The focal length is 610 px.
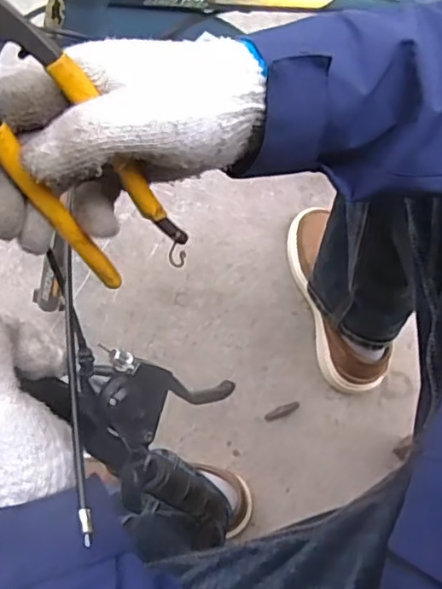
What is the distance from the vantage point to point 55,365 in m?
0.34

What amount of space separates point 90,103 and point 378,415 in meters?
0.72

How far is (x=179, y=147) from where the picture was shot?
0.917 feet

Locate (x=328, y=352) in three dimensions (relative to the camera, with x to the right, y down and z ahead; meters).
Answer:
(0.138, 0.076, 0.852)

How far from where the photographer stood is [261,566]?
0.42m

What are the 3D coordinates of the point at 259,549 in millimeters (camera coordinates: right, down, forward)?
(23, 174, 433)

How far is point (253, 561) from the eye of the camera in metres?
0.42

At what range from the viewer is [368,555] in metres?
0.43

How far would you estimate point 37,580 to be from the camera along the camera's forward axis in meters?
0.29

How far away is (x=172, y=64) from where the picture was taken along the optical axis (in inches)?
11.51

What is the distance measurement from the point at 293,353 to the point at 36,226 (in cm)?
65.1

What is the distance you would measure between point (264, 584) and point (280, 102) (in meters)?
0.30

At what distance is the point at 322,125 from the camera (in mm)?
328

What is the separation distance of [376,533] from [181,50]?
34.0cm

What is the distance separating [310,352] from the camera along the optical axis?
0.91 metres

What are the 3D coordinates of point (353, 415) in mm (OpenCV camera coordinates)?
(176, 166, 888)
